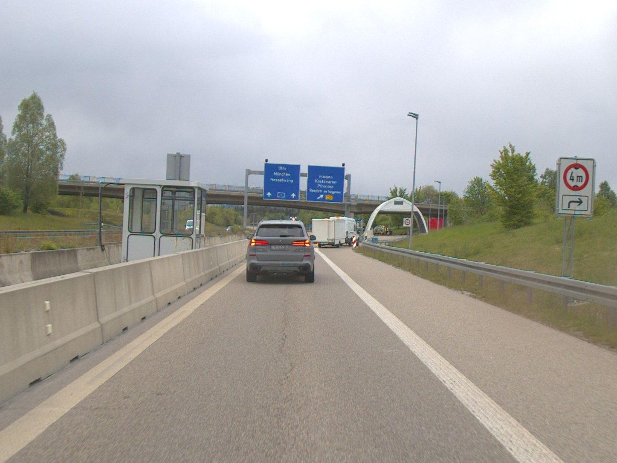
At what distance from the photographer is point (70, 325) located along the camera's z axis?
25.4ft

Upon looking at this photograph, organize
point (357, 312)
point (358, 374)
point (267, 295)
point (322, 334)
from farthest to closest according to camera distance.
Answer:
point (267, 295) → point (357, 312) → point (322, 334) → point (358, 374)

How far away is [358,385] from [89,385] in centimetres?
263

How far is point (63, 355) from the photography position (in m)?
7.42

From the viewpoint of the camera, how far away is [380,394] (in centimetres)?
650

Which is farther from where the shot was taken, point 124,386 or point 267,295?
point 267,295

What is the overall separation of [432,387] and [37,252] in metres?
14.1

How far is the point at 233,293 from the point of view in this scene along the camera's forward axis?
638 inches

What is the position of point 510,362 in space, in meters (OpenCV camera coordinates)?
(2.37, 1.47, 8.05)

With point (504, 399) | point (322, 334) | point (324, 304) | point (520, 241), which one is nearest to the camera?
point (504, 399)

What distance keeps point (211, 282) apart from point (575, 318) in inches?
420

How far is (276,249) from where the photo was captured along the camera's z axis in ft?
61.8

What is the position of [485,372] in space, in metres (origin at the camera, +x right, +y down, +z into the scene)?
(1.91, 1.46, 7.44)

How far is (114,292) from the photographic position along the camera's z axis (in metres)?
9.83

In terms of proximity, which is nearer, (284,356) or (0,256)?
(284,356)

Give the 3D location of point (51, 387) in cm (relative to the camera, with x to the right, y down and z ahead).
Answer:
(-246, 142, 663)

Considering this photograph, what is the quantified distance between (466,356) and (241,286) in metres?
10.4

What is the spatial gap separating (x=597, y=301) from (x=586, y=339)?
1.13 meters

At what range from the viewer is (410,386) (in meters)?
6.75

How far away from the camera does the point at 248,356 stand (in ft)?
27.2

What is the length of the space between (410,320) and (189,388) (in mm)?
6002

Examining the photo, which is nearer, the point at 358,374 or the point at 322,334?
the point at 358,374

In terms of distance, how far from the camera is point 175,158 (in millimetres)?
42402
